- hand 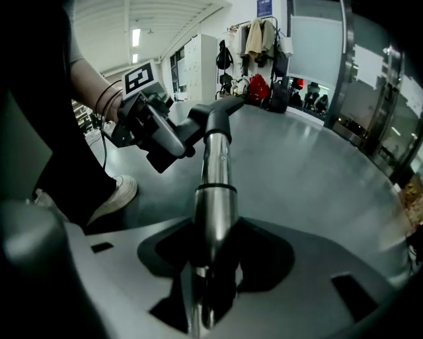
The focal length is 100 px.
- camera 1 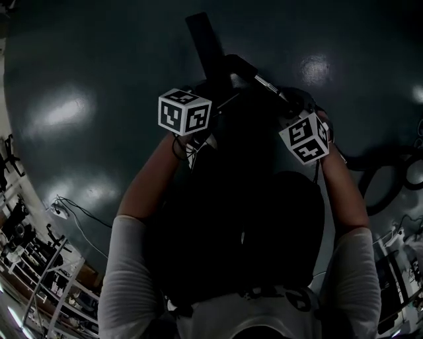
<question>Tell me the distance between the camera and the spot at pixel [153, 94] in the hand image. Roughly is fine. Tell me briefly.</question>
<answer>14 cm.</answer>
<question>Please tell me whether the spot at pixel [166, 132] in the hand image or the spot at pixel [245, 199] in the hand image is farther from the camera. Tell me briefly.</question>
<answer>Probably the spot at pixel [245, 199] in the hand image.</answer>
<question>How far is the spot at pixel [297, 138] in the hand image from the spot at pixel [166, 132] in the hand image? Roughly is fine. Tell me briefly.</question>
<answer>Roughly 89 cm.</answer>
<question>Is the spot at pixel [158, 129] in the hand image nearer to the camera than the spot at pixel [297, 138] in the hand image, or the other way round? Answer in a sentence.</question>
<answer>The spot at pixel [158, 129] in the hand image is in front.</answer>
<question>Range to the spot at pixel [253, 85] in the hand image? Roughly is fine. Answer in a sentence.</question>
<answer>It's roughly 117 cm from the lens.</answer>
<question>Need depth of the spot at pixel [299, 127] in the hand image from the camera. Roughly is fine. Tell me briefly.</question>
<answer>84 cm or so.</answer>
